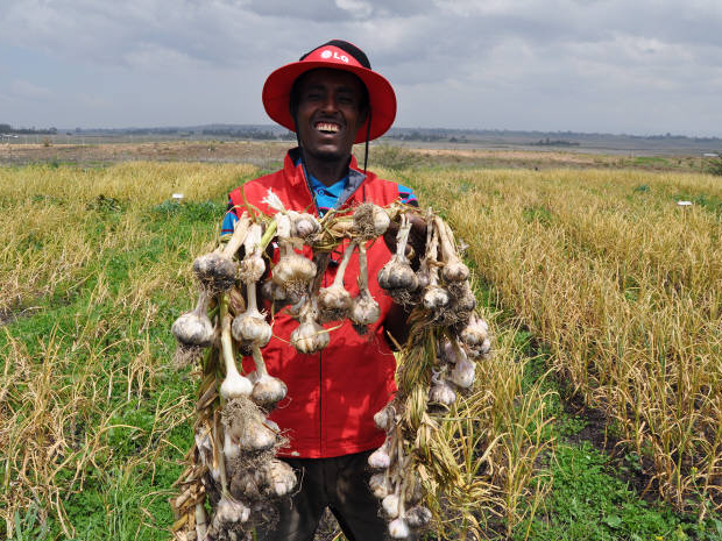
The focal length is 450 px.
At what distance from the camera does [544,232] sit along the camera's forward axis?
578cm

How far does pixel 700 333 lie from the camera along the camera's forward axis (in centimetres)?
310

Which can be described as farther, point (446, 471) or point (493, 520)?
point (493, 520)

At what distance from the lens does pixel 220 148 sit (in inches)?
1858

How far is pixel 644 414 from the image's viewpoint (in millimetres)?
2411

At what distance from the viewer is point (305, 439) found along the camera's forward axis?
115 cm

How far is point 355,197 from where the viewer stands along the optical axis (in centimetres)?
125

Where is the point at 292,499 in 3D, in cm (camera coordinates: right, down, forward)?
(-18, 61, 118)

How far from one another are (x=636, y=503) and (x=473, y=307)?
1.91m

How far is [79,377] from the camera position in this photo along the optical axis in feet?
8.24

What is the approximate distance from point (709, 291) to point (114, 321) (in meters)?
4.94

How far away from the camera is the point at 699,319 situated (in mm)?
3052

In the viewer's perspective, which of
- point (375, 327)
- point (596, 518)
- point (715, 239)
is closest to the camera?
point (375, 327)

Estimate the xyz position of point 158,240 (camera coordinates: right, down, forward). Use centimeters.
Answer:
(-270, -40, 586)

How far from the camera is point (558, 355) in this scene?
9.89 ft

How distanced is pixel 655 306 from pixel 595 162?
158 ft

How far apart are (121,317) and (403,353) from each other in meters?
3.23

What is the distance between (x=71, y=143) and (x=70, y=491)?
246ft

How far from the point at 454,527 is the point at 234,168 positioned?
1706 cm

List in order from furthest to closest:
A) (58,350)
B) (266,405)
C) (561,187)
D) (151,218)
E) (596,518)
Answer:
1. (561,187)
2. (151,218)
3. (58,350)
4. (596,518)
5. (266,405)

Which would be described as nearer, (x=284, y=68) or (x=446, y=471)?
(x=446, y=471)

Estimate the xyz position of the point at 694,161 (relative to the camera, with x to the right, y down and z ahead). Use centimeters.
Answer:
(3457, -1136, 4781)

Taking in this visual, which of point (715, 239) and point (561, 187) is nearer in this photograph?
point (715, 239)
